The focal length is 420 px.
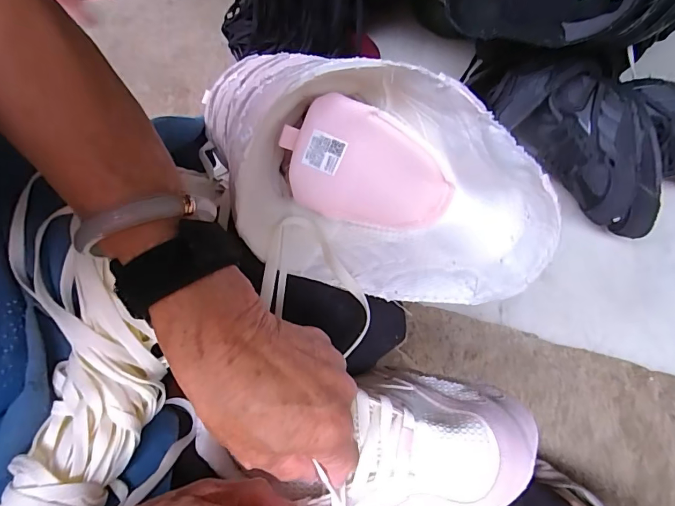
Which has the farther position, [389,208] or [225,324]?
[389,208]

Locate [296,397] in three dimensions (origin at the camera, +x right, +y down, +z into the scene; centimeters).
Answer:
(-2.0, 7.0, 20.3)

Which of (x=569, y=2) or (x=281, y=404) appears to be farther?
(x=569, y=2)

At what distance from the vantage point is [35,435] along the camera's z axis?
0.268 meters

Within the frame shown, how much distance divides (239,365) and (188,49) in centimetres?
77.9

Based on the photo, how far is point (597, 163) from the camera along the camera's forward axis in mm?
577

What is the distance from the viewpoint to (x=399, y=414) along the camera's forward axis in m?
0.280

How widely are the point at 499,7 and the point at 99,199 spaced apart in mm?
575

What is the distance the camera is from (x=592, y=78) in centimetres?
58.4

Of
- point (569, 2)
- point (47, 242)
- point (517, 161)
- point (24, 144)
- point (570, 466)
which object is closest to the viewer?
point (24, 144)

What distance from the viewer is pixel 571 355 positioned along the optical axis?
2.061 ft

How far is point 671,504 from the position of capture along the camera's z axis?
23.11 inches

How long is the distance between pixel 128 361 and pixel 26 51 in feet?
0.641

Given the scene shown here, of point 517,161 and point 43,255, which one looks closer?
point 517,161

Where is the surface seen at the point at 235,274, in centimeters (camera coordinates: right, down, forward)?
(-5.4, 1.1, 22.2)

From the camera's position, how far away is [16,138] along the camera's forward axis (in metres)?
0.185

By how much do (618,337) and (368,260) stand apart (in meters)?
0.533

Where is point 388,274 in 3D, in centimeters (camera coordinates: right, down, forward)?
(3.5, 1.5, 29.1)

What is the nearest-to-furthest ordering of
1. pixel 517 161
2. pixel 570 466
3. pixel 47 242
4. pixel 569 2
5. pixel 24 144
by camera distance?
pixel 24 144, pixel 517 161, pixel 47 242, pixel 569 2, pixel 570 466

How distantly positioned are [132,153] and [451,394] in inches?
10.46

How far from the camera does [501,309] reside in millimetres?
639

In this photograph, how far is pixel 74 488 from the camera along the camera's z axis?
25.2 centimetres

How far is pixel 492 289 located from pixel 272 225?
16.0cm
